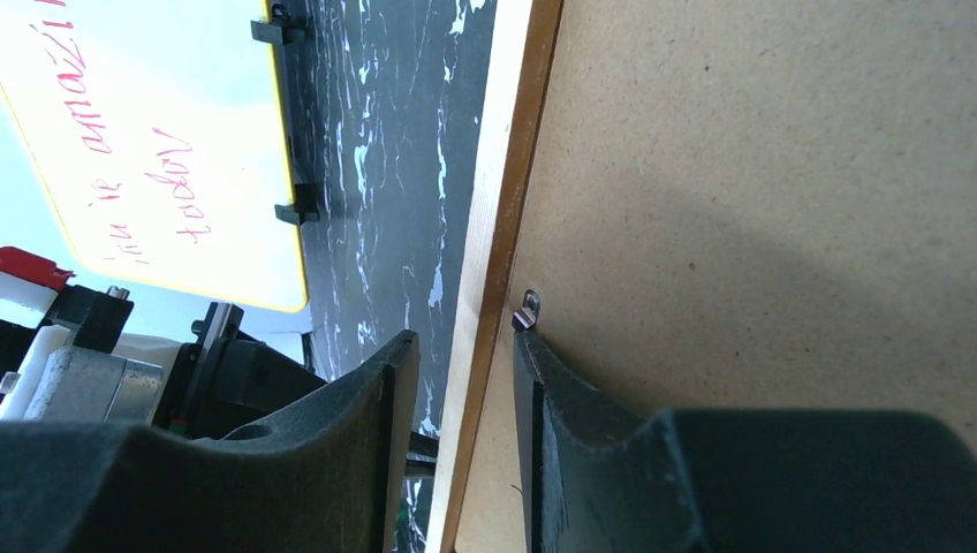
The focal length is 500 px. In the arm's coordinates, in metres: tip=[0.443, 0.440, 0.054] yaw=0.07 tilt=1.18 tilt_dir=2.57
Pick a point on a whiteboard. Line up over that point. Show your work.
Whiteboard: pixel (141, 85)
Spot straight below the gripper: (522, 328)
Gap right in the picture ≈ -0.406 m
Gap up in the picture ≈ 0.100 m
Picture right, in the arm's axes = (cos(yaw), sin(yaw)) = (cos(0.07), sin(0.07)) = (0.998, 0.070)
Picture up, in the arm's axes = (-sin(yaw), cos(yaw)) = (-0.070, 0.998)
Move = gap right × picture right + gap up × picture up = -0.406 × (0.998, 0.070) + 0.100 × (-0.070, 0.998) = (-0.412, 0.071) m
Target = tip + move = (0.443, 0.440) + (-0.412, 0.071) = (0.031, 0.511) m
Distance to move = √((-0.412)² + 0.071²) = 0.418 m
Lined up already (within 0.02 m)? 0.418 ≥ 0.02, so no
